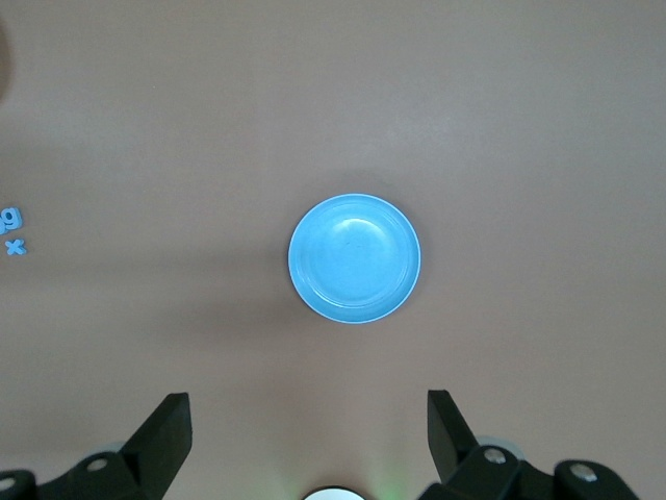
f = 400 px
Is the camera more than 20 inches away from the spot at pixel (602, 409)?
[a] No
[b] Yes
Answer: [b] Yes
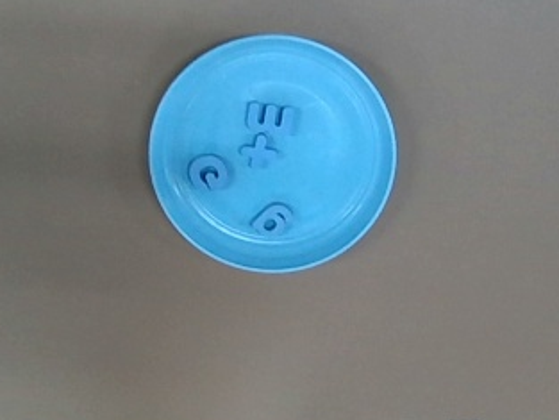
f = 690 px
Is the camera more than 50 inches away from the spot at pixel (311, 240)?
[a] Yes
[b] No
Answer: [b] No
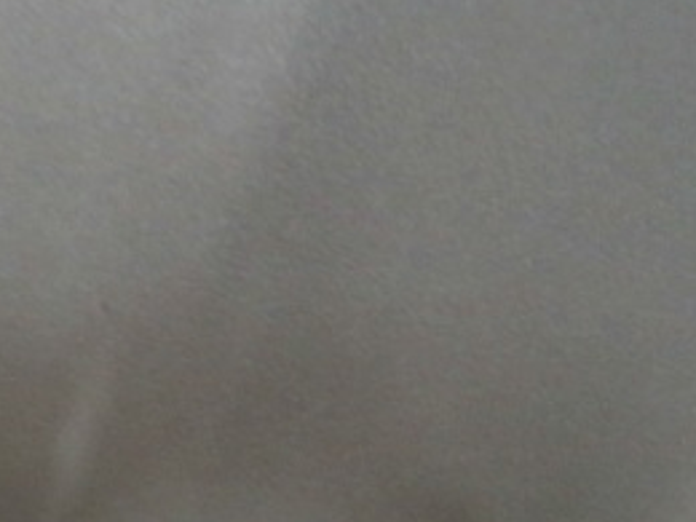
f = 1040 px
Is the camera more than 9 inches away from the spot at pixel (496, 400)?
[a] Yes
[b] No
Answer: [b] No
